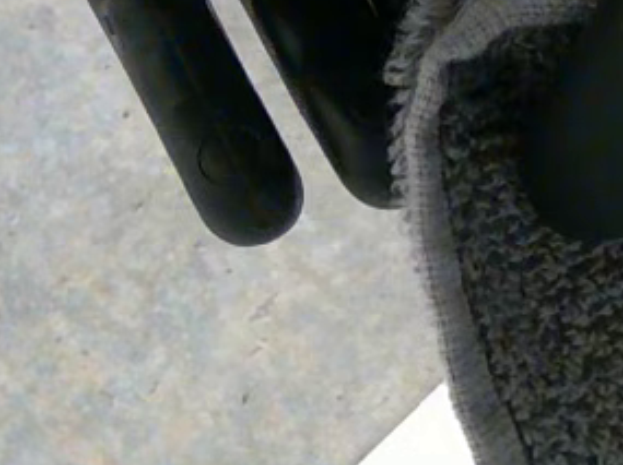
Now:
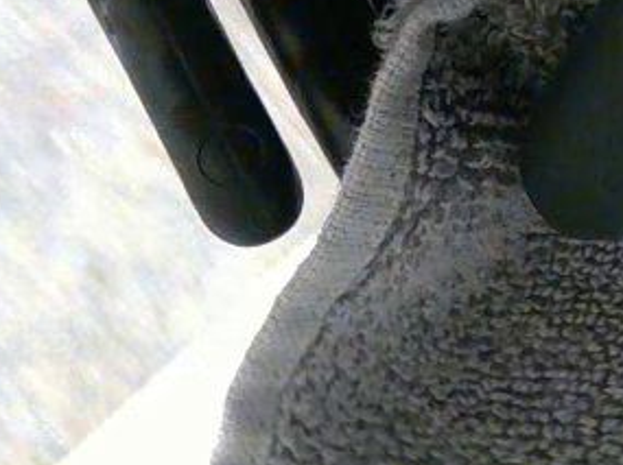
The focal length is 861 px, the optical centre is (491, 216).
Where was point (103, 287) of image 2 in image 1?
[255, 414]
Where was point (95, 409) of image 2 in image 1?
out of view
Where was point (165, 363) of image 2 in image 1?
out of view
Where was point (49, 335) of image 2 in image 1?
out of view
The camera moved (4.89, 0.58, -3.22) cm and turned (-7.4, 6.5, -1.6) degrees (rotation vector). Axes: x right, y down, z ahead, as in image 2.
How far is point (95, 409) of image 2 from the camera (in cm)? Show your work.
Same point in image 1: out of view, so can't triangulate
Depth ≈ 68.2 cm
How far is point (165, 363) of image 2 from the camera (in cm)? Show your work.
Same point in image 1: out of view, so can't triangulate
Depth ≈ 70.3 cm
